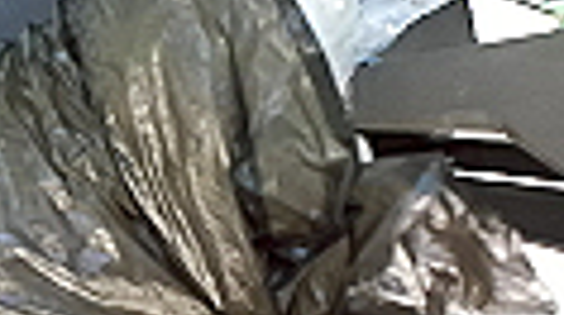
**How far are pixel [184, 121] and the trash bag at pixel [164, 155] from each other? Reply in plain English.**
Measured point to point, pixel [184, 121] and the trash bag at pixel [164, 155] are 0.012 metres apart.

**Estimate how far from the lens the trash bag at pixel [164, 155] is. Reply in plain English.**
The distance between the lens and the trash bag at pixel [164, 155] is 0.119 metres.

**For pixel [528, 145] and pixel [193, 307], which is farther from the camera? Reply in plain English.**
Seen from the camera, of pixel [528, 145] and pixel [193, 307] the further one is pixel [528, 145].

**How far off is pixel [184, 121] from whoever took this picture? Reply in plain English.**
The distance between the lens and pixel [184, 121] is 0.113 metres.

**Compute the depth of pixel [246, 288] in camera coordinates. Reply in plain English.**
Pixel [246, 288] lies at roughly 0.116 metres from the camera.

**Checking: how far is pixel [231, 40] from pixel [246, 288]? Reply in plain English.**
Pixel [246, 288] lies at a distance from pixel [231, 40] of about 0.067 metres.

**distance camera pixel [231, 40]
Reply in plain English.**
Looking through the camera, pixel [231, 40] is about 0.114 metres away.

